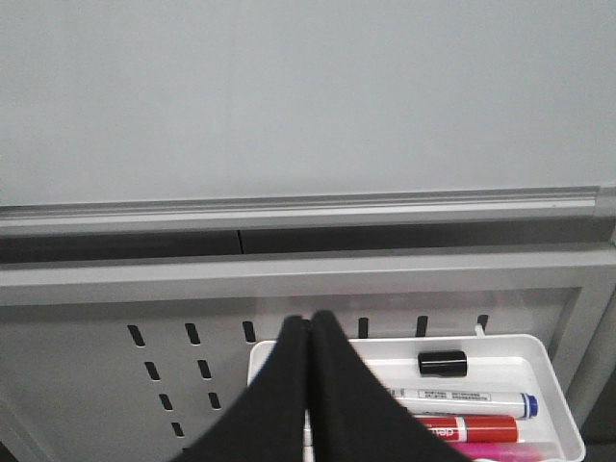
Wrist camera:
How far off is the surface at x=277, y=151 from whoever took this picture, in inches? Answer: Roughly 9.3 inches
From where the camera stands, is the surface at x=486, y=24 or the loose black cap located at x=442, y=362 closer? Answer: The surface at x=486, y=24
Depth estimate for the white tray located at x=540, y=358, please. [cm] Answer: Roughly 31.5 centimetres
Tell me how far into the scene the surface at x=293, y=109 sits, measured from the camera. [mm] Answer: Roughly 222 millimetres
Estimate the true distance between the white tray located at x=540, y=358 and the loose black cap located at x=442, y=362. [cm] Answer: Roughly 6.3 centimetres
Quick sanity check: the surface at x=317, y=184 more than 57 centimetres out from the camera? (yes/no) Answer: No
